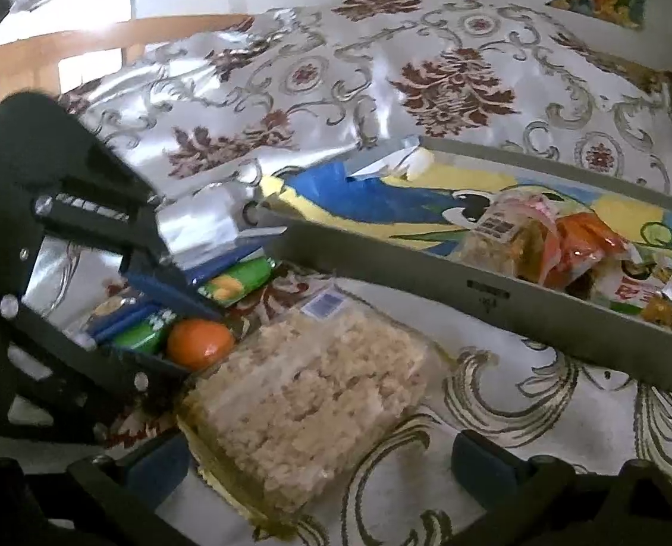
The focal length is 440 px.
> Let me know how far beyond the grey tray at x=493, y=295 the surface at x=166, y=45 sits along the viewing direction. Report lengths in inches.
Roughly 18.5in.
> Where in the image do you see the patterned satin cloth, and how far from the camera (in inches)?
x=374, y=69, 21.6in
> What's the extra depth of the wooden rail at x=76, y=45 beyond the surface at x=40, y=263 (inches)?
Roughly 12.7in.
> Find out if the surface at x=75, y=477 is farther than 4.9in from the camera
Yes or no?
No.
